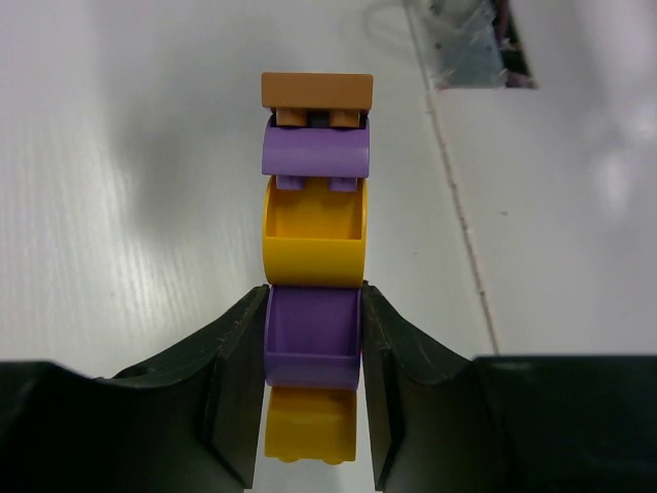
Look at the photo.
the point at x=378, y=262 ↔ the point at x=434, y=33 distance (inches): 9.0
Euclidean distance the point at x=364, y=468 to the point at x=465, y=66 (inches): 13.8
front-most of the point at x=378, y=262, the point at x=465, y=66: point at x=378, y=262
